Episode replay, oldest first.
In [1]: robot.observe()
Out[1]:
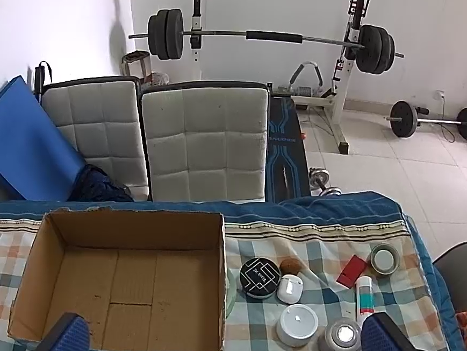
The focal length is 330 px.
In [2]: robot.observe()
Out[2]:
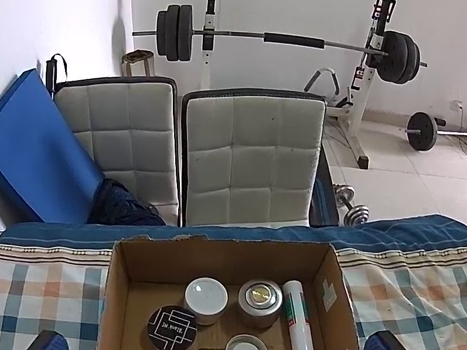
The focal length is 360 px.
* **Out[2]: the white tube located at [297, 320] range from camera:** 52 cm
